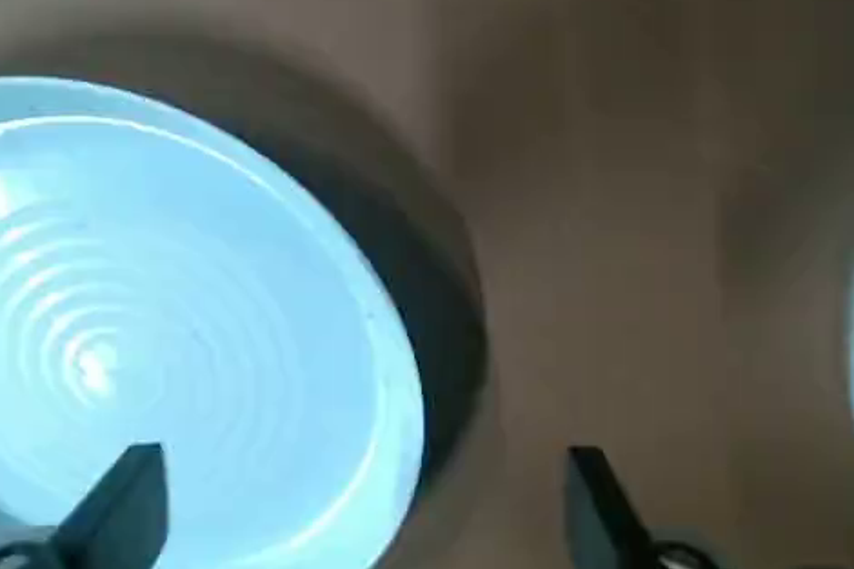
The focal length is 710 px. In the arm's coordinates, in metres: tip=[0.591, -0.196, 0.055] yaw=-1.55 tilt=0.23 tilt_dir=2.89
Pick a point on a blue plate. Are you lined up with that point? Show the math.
Blue plate: pixel (89, 277)
Spot straight below the gripper: (388, 355)
Gap right in the image: about -0.086 m
Gap up in the image: about 0.019 m
Image right, in the arm's axes = (cos(yaw), sin(yaw)) = (cos(-1.55), sin(-1.55)) = (0.021, -1.000)
Image up, in the arm's axes = (-sin(yaw), cos(yaw)) = (1.000, 0.021)
Move = gap right * image right + gap up * image up = -0.086 * (0.021, -1.000) + 0.019 * (1.000, 0.021) = (0.017, 0.086) m
Target = tip + move = (0.591, -0.196) + (0.017, 0.086) = (0.608, -0.110) m
Length of the move = sqrt(0.017^2 + 0.086^2) = 0.088 m
Lined up (within 0.02 m)? 0.088 >= 0.02, so no
